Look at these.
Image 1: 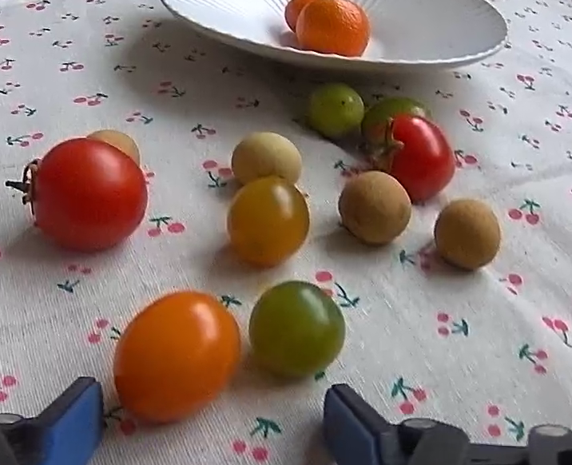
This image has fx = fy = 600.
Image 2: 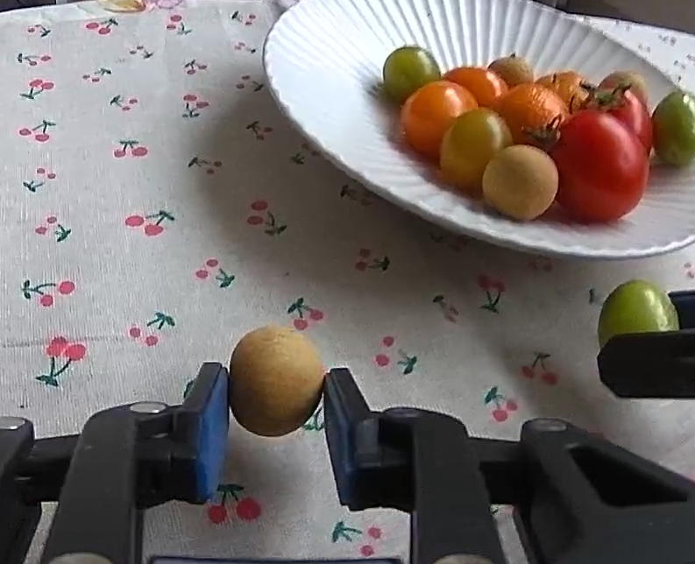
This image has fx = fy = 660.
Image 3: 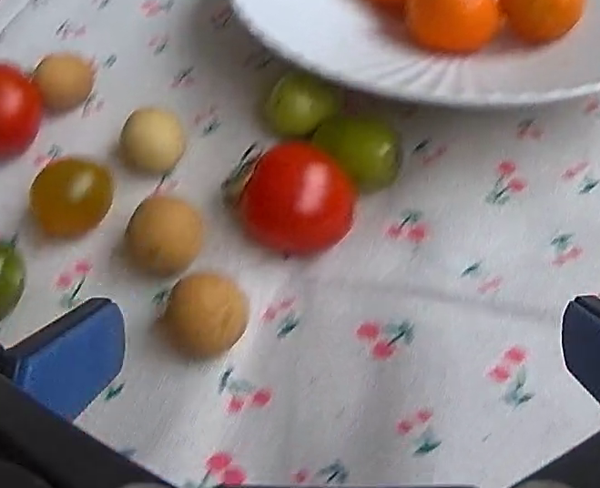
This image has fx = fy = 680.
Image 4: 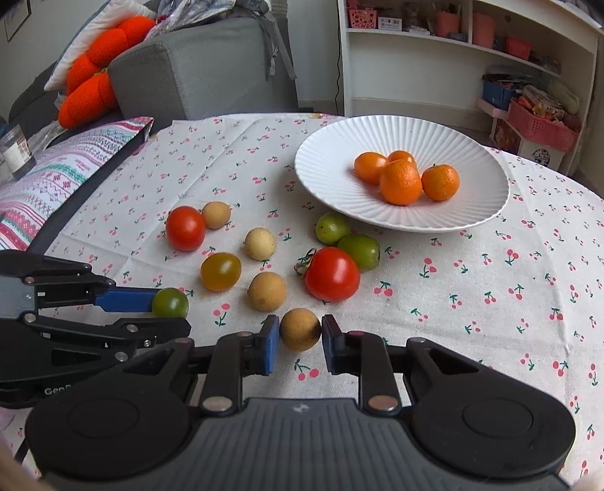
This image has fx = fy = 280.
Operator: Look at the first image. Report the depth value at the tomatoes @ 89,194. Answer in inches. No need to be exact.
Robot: 7
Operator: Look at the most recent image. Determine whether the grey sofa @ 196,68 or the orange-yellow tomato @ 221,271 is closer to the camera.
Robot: orange-yellow tomato
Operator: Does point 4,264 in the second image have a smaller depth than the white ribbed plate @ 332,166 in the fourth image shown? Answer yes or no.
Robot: Yes
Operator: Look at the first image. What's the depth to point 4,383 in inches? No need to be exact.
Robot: 6
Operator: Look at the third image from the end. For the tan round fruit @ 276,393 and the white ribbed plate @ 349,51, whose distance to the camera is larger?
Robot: white ribbed plate
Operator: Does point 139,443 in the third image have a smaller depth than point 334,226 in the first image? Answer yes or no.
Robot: Yes
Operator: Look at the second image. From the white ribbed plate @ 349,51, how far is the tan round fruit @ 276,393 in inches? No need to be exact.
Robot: 8
